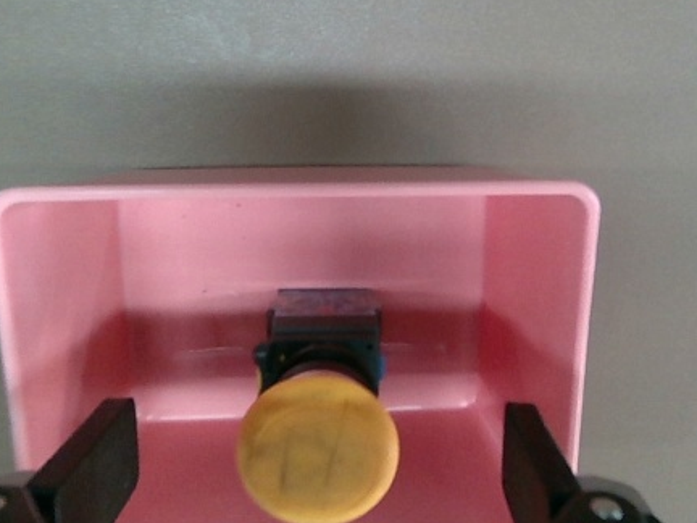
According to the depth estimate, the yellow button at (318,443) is 14.5 centimetres from the camera.
